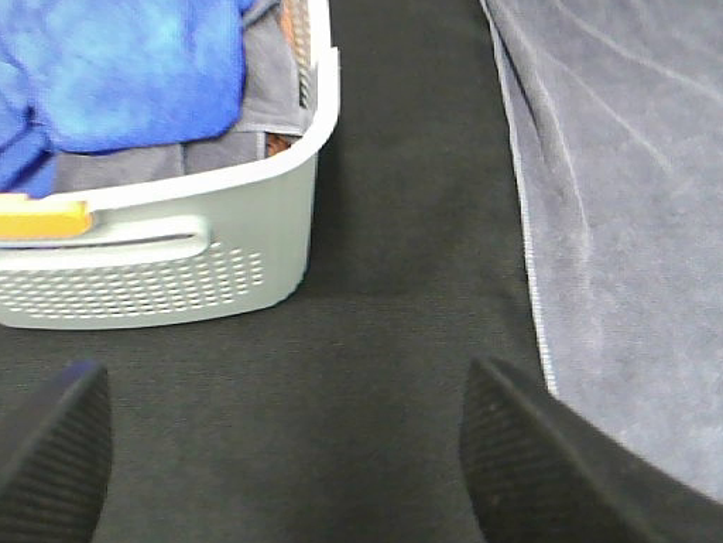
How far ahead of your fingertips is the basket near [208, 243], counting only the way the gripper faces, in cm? About 22.9 centimeters.
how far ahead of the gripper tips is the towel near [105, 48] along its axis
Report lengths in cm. I'd say 38.2 centimeters.
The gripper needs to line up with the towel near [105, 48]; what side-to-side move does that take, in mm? Roughly 116 millimeters to the left for the towel near [105, 48].
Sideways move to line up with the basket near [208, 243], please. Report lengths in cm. 3.6 centimeters to the left, more or less.
